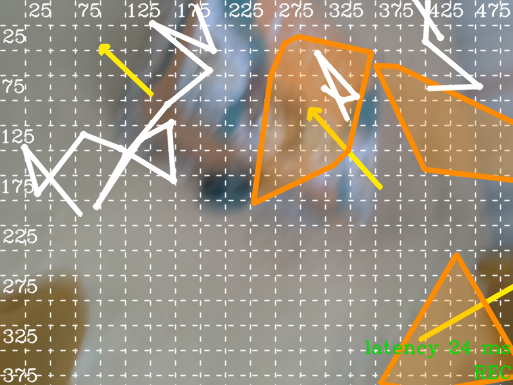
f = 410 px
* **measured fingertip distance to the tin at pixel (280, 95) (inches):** 6.5
